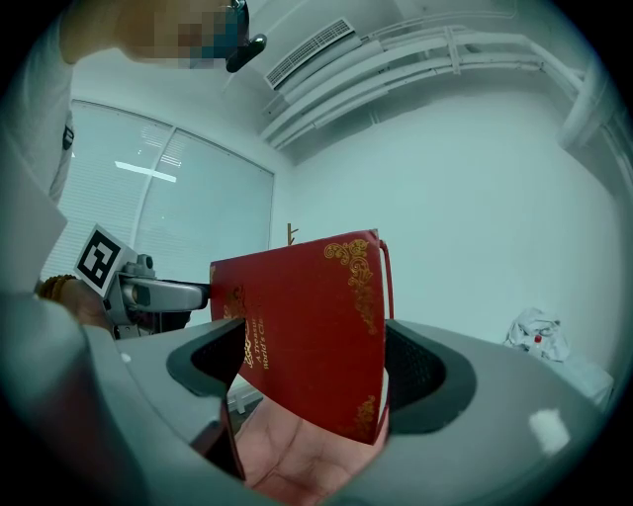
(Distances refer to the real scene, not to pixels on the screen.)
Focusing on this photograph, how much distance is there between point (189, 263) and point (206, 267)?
0.400 feet

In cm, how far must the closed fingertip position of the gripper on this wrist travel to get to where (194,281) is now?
112.4

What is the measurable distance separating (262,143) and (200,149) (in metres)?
0.682

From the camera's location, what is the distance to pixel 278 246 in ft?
4.755

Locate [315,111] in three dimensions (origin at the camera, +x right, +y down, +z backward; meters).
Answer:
(-0.001, -1.266, -1.069)

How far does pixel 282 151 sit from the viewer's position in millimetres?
1571

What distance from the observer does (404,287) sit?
87.1cm

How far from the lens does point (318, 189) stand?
1417mm

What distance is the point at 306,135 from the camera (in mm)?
1656

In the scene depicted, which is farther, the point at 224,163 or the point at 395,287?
the point at 224,163

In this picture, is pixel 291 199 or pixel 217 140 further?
pixel 291 199

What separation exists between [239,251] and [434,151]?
1.669 m

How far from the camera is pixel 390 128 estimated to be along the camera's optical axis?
99.5cm

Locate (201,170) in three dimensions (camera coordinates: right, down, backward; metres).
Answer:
(-0.878, -0.620, -0.912)

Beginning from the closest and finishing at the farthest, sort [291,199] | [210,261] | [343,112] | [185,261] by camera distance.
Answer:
[185,261], [210,261], [343,112], [291,199]

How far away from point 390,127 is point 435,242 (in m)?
1.034

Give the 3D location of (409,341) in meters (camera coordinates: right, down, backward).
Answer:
(0.053, 0.051, -0.068)

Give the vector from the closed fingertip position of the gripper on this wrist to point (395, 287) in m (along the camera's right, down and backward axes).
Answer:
(0.536, 0.189, -0.803)

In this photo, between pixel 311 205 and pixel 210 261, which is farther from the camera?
pixel 311 205

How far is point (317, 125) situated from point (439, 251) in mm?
1506

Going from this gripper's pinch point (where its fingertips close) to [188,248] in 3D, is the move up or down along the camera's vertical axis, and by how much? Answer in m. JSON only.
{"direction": "up", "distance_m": 0.067}

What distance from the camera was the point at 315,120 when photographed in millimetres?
1165

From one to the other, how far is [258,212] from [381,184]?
1074 mm

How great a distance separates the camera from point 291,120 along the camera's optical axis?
48.92 inches

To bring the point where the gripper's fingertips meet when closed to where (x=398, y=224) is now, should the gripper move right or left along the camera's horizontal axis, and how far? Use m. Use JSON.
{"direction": "right", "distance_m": 0.571}

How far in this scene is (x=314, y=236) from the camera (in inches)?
54.54

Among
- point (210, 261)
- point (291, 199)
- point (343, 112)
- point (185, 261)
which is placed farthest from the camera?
point (291, 199)
